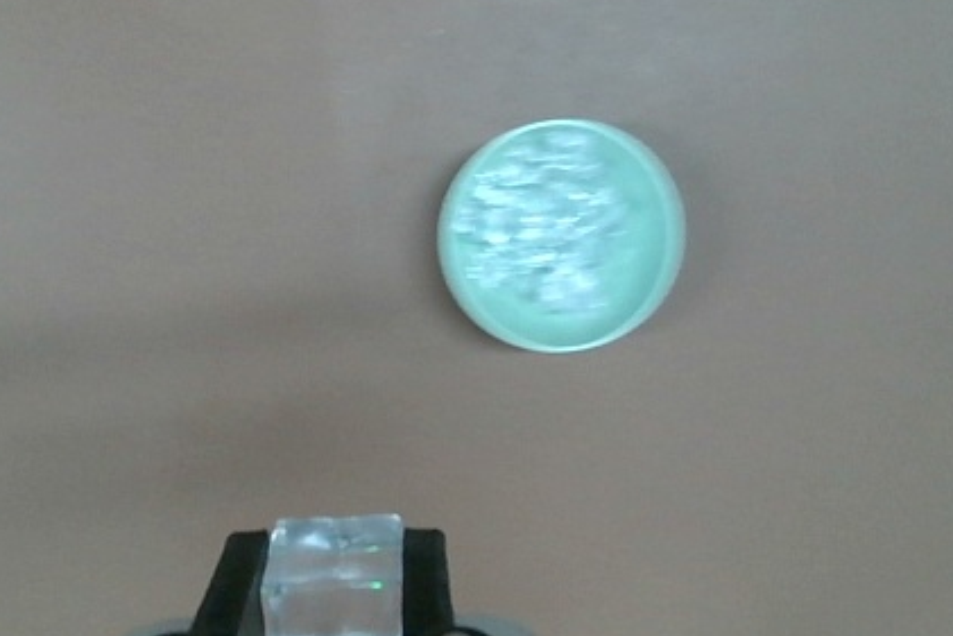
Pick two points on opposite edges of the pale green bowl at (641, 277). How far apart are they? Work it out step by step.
True span ≈ 14.3 cm
Opposite edges: (440, 236), (684, 236)
Span in the image = 684 − 440 = 244 px
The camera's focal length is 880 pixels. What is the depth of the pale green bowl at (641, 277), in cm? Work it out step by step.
Depth = focal length × true span ÷ span in the image = 880 × 14.3 ÷ 244 = 51.6 cm
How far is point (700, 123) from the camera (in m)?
0.55
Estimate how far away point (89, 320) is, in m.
0.58
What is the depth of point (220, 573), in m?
0.14
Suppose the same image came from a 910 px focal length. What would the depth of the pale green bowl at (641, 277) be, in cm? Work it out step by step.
Depth = focal length × true span ÷ span in the image = 910 × 14.3 ÷ 244 = 53.3 cm
